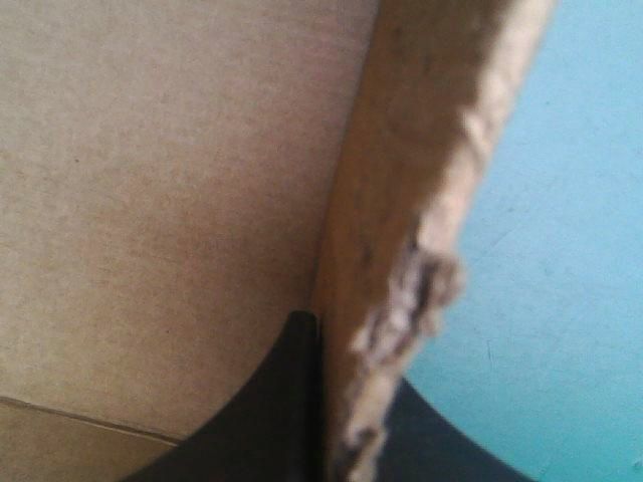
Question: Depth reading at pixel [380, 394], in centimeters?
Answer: Maybe 8.3 cm.

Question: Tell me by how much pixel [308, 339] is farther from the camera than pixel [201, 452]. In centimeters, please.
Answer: by 3.8 cm

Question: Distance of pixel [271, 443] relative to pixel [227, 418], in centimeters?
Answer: About 1.0 cm apart.

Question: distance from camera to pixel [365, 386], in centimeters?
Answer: 8.6 cm from the camera.

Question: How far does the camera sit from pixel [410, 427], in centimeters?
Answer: Approximately 7.3 cm.

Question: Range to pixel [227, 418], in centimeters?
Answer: Looks like 7.5 cm.

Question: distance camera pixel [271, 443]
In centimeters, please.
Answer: I'd say 6.8 cm.

